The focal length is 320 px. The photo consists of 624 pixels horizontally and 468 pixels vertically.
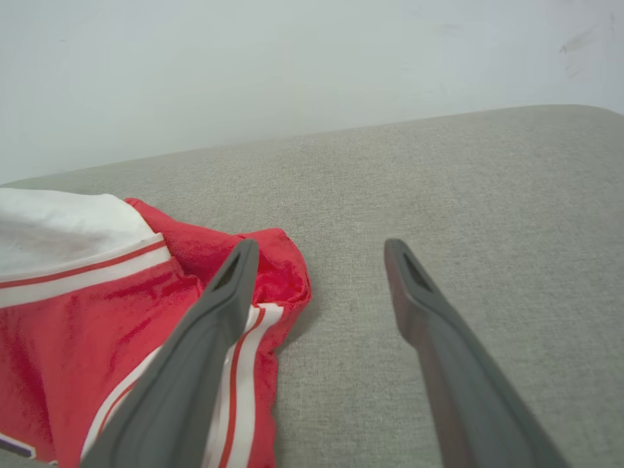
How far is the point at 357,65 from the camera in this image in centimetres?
52.9

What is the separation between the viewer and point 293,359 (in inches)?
7.58

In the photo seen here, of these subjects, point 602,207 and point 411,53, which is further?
point 411,53

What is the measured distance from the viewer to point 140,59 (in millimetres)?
550

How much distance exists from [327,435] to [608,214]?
26.0cm

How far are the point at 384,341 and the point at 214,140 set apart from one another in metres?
0.571

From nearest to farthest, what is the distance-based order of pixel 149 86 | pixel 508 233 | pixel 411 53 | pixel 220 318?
pixel 220 318 < pixel 508 233 < pixel 411 53 < pixel 149 86

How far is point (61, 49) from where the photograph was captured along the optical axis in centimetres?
54.8

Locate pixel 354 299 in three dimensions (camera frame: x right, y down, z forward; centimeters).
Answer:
(2.8, 4.4, 21.3)

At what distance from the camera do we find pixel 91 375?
0.169 metres

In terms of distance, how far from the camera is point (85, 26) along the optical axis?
51.9 cm

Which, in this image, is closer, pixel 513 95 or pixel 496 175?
pixel 496 175

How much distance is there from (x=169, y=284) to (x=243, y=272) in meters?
0.130

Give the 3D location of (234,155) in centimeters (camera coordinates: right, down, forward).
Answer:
(-10.0, -10.2, 41.1)

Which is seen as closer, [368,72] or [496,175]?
[496,175]

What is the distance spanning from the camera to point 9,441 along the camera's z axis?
154mm

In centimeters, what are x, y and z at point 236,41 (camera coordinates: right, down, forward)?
(-12.5, -32.0, 52.0)

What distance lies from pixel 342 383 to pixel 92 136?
2.428ft

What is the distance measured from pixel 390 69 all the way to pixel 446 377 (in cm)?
56.7

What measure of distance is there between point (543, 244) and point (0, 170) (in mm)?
1078

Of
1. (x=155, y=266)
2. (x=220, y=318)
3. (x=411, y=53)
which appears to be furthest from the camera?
(x=411, y=53)

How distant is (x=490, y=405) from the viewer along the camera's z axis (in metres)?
0.059

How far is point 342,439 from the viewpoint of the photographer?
16.1 cm
